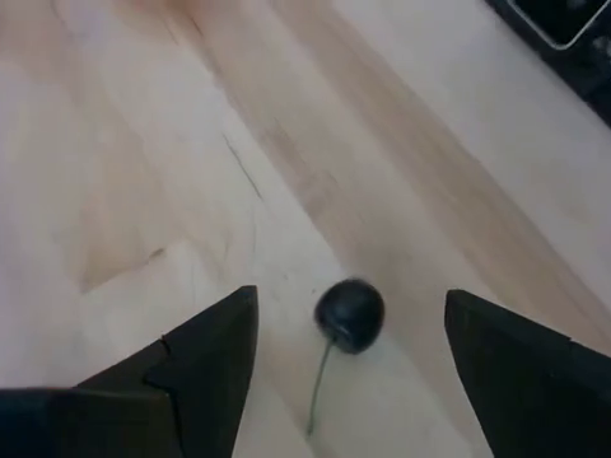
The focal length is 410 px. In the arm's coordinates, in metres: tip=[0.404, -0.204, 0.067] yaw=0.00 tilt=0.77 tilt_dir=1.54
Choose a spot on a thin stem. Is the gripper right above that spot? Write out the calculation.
Thin stem: pixel (320, 375)
Going straight down, the gripper lands at: (344, 326)
Gap right in the picture ≈ -0.007 m
Gap up in the picture ≈ -0.014 m
Picture right, in the arm's axes = (cos(yaw), sin(yaw)) = (cos(0.00), sin(0.00)) = (1.000, 0.000)
Picture up, in the arm's axes = (-sin(yaw), cos(yaw)) = (0.000, 1.000)
Move = gap right · picture right + gap up · picture up = -0.007 · (1.000, 0.000) + (-0.014) · (0.000, 1.000) = (-0.007, -0.014) m
Goal = tip + move = (0.404, -0.204) + (-0.007, -0.014) = (0.397, -0.218) m
Distance to move = √((-0.007)² + (-0.014)²) = 0.016 m
Lined up (within 0.02 m)? 0.016 < 0.02, so yes
